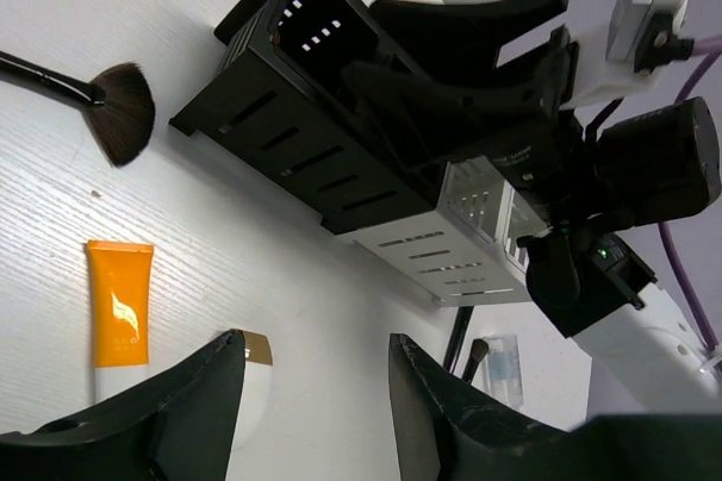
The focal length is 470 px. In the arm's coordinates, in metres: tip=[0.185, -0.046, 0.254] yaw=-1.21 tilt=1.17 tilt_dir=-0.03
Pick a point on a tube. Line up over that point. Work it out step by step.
Tube: pixel (119, 267)
Where the gripper would land: (102, 348)
Offset right in the picture ≈ 0.008 m
Offset up in the picture ≈ 0.058 m
Picture right, in the arm's axes = (cos(yaw), sin(yaw)) = (cos(-1.21), sin(-1.21)) = (0.353, -0.936)
Picture up, in the arm's axes = (-sin(yaw), cos(yaw)) = (0.936, 0.353)
Move = offset right * picture right + offset up * picture up = 0.008 * (0.353, -0.936) + 0.058 * (0.936, 0.353) = (0.057, 0.013) m
Goal = tip + move = (0.185, -0.046) + (0.057, 0.013) = (0.242, -0.033) m
Distance to move = sqrt(0.057^2 + 0.013^2) = 0.058 m
Lined up to begin with (within 0.02 m)? 0.058 >= 0.02, so no
